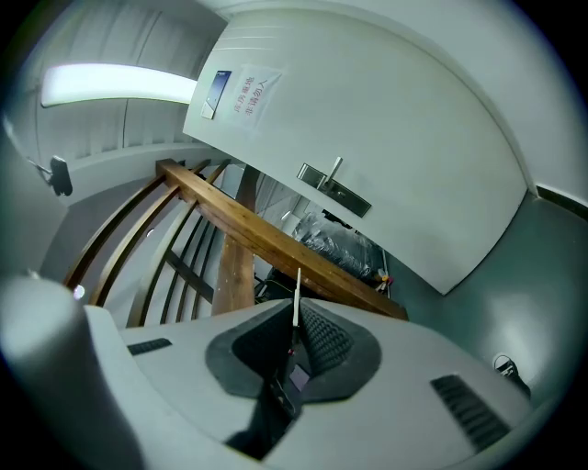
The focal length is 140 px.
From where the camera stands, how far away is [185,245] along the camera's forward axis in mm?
1933

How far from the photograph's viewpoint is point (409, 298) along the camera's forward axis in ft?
2.883

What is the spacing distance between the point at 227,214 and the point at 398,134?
36.66 inches

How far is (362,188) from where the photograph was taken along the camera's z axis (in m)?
0.538

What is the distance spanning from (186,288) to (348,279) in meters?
2.057

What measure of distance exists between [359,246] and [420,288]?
0.742 m

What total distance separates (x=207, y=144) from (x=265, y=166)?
1.367 meters

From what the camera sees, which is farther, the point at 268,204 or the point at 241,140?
the point at 268,204

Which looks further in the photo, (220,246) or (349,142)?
(220,246)

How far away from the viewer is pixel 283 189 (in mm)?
4527

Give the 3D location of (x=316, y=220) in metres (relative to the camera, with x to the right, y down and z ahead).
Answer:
(0.228, -0.137, 1.494)

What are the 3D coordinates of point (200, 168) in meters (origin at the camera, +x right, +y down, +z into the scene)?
(-0.960, -0.659, 1.173)

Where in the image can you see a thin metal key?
[296,296]

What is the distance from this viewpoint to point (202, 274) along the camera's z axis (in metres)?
1.799

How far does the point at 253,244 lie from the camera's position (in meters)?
0.813

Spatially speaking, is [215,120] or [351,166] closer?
[351,166]

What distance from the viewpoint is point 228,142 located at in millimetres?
620

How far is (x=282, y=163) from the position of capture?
596 mm
